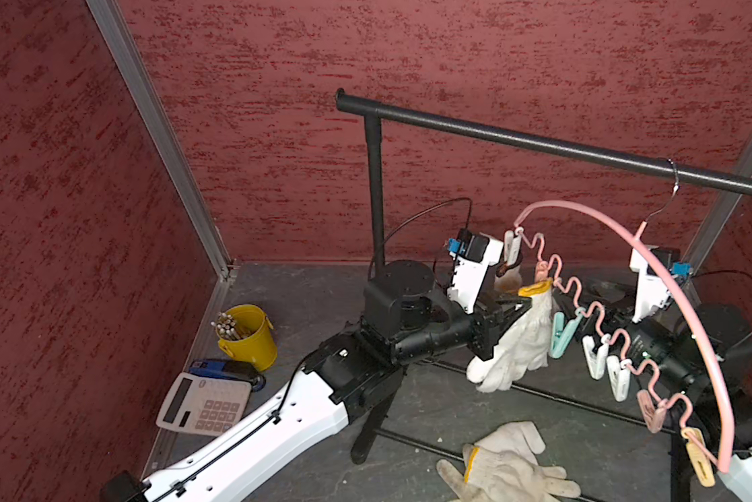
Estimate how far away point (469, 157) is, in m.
1.023
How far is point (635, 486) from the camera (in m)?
0.886
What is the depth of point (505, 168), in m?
1.039
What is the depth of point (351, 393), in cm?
48.4
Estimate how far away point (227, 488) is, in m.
0.428
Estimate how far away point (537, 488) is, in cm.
85.8
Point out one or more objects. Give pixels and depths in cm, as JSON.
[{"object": "blue stapler", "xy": [232, 370], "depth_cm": 97.7}, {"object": "yellow cup", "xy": [243, 331], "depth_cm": 94.4}]
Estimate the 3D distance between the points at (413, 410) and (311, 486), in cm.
23.7
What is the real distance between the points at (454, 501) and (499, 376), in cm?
28.5
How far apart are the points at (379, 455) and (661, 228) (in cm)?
85.2
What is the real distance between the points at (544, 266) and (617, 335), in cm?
15.2
